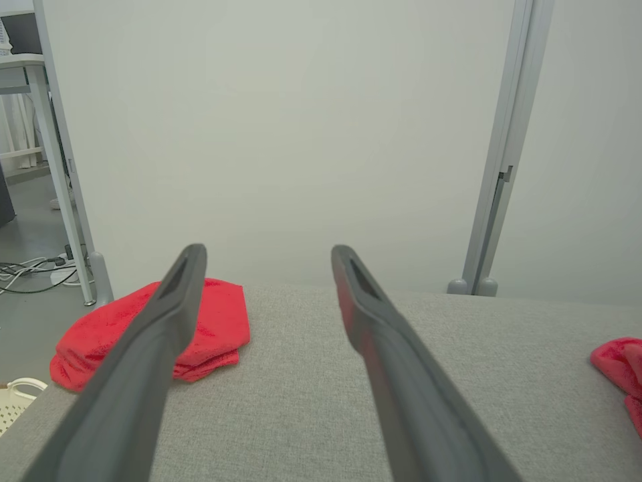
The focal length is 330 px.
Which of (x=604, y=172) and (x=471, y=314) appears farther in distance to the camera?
(x=604, y=172)

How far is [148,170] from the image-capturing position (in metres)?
0.755

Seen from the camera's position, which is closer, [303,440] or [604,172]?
[303,440]

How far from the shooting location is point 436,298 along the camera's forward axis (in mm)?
507

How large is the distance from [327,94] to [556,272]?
643 millimetres

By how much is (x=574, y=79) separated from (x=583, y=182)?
20.4 cm

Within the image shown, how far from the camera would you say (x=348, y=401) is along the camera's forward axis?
31.4cm

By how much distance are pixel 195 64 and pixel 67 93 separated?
0.338 meters

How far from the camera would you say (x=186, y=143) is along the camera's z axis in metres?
0.723

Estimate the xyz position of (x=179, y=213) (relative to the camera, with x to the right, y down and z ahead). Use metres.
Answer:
(-0.356, -0.069, 0.793)

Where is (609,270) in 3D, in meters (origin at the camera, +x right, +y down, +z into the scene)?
(0.632, 0.065, 0.780)

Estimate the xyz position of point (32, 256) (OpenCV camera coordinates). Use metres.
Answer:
(-1.291, 0.074, 1.305)

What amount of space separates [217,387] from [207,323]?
68mm

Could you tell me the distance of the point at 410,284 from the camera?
0.816 meters

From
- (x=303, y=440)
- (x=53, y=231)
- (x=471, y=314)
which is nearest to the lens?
(x=303, y=440)

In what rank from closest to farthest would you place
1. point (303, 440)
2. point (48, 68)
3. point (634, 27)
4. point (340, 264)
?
point (340, 264) → point (303, 440) → point (634, 27) → point (48, 68)

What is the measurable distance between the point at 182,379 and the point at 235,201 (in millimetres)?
514

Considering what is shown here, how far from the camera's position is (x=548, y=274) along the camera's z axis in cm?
79.5

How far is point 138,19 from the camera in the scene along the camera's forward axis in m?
0.625

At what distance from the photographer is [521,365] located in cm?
36.6

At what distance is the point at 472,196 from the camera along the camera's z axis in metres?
0.726

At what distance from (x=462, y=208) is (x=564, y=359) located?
412 mm

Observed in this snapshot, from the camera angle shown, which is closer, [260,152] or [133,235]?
[260,152]
